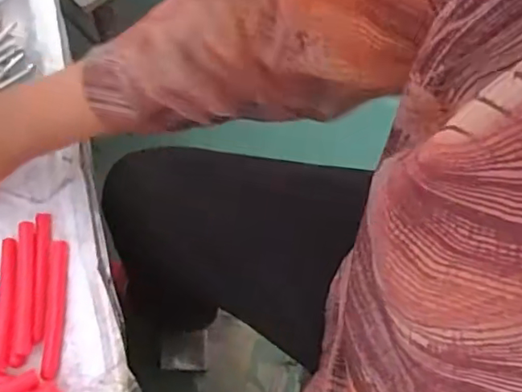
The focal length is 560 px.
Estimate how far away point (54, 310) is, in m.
0.445
